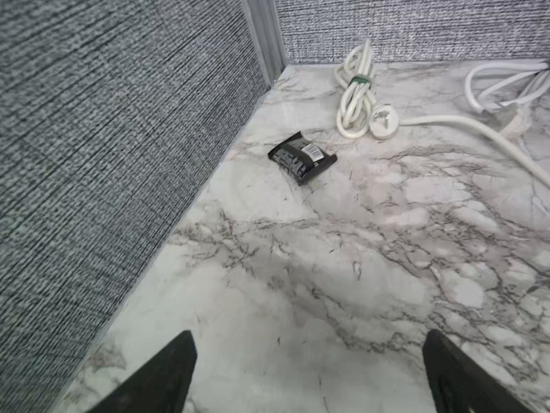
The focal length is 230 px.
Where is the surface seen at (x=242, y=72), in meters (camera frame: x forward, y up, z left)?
(0.430, 0.225, 0.055)

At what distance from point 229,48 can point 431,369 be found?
46.2 cm

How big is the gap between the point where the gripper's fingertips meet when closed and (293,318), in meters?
0.093

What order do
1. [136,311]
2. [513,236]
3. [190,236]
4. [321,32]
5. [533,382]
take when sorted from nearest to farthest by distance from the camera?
[533,382]
[513,236]
[136,311]
[190,236]
[321,32]

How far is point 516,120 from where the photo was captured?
7.58 inches

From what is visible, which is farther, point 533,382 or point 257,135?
point 257,135

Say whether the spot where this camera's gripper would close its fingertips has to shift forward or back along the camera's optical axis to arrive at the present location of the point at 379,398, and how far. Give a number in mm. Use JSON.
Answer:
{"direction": "forward", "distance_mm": 45}

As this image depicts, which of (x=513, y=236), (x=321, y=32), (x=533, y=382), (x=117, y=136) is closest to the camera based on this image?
(x=533, y=382)

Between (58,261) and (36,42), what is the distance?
0.621ft

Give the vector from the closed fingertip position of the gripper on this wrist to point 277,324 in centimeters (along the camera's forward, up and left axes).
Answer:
(8.9, -3.5, 1.0)

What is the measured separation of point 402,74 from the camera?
318 millimetres

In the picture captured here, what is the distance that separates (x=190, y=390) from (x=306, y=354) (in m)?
0.088

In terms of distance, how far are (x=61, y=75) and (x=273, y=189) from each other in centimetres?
22.5

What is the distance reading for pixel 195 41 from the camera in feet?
1.168

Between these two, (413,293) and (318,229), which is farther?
(318,229)

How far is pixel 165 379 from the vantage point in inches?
3.13

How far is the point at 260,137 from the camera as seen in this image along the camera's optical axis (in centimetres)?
32.4

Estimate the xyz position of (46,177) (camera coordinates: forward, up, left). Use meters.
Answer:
(0.254, 0.026, 0.217)

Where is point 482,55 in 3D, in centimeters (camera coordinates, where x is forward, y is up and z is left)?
(32.6, 22.2, -32.5)

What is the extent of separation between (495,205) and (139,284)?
0.342 metres

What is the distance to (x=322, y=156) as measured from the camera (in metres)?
0.246

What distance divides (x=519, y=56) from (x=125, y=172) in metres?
0.573

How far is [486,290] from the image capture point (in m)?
0.150

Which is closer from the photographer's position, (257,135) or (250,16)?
(257,135)

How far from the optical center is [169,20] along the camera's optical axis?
32.5 centimetres

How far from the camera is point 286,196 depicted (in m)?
0.252

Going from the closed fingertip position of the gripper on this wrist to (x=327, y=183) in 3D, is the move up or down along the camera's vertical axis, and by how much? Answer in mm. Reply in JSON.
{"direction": "up", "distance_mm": 75}
